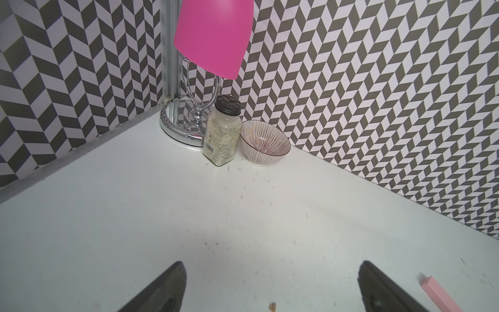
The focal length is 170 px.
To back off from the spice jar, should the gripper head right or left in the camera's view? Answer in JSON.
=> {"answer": "right"}
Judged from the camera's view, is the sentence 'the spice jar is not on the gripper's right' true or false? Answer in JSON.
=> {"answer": "true"}
